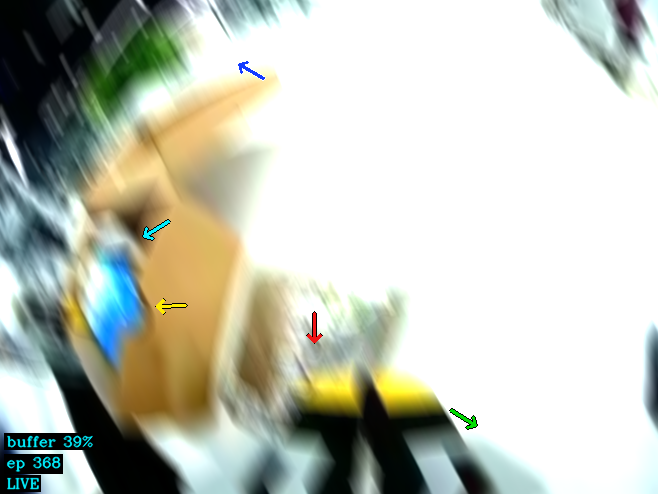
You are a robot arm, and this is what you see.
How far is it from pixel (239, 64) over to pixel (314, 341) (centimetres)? 66.4
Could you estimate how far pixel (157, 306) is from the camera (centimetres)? 12.7
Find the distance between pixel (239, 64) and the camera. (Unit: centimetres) 49.4
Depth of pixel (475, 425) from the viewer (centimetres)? 10.3
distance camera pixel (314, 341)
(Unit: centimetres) 14.9
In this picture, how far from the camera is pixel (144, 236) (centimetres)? 25.0
